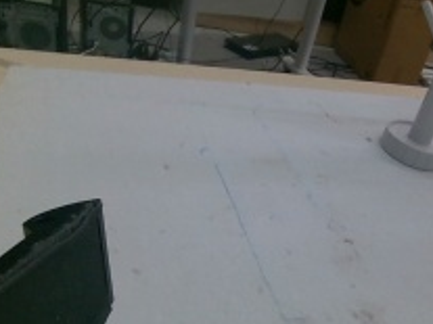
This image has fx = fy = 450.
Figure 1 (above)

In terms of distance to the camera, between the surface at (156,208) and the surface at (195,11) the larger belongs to the surface at (195,11).
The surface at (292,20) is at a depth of 203.7 centimetres.
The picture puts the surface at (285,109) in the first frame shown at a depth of 39.0 centimetres.
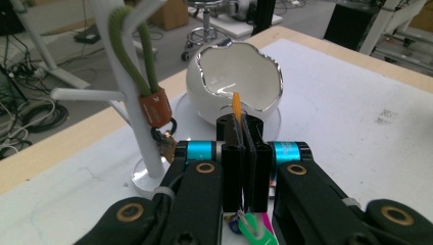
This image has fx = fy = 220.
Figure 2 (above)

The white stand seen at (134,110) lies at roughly 18.6 centimetres from the camera.
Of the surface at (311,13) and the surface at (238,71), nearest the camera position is the surface at (238,71).
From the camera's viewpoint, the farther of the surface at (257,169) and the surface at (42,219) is the surface at (42,219).
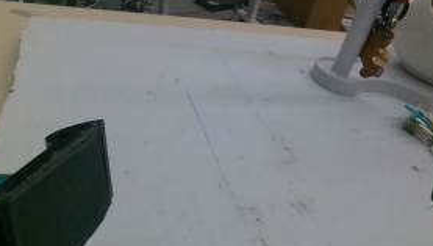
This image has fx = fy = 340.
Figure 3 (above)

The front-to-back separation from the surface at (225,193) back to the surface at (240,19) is 201.9 centimetres.
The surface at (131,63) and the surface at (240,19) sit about 203.7 centimetres from each other.
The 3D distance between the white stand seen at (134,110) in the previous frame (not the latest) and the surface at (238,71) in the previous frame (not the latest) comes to 20.4 centimetres.
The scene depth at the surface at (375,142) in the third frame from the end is 36.8 centimetres.
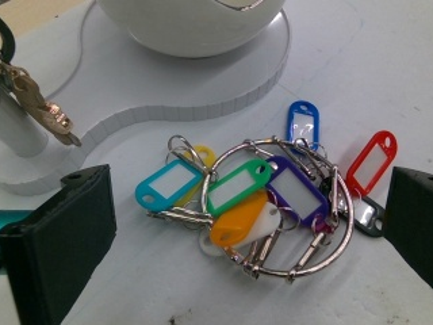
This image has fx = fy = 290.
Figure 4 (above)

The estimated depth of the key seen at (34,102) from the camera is 13.9 centimetres.
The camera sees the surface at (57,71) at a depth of 22.0 centimetres.
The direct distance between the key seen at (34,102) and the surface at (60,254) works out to 10.5 centimetres.
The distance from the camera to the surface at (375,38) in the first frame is 227.6 centimetres.
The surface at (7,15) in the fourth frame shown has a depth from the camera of 27.3 centimetres.
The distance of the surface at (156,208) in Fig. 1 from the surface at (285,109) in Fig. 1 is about 17.8 centimetres.
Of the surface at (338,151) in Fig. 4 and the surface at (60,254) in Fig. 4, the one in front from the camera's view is the surface at (60,254) in Fig. 4.
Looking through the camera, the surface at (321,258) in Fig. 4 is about 16.5 centimetres away.
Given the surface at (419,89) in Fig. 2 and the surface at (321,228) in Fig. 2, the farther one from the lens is the surface at (419,89) in Fig. 2.
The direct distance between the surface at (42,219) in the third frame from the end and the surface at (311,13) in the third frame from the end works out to 299.5 centimetres.
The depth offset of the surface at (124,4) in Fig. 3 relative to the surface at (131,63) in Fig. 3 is 127.3 centimetres.
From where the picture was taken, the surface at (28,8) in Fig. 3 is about 39.9 centimetres away.
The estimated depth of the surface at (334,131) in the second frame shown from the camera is 34.4 centimetres.
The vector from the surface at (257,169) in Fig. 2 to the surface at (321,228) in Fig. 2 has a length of 3.3 centimetres.
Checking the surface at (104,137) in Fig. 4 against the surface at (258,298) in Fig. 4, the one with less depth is the surface at (258,298) in Fig. 4.
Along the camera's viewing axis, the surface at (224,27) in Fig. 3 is 47.6 centimetres out.
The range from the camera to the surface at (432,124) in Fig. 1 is 34.2 centimetres.
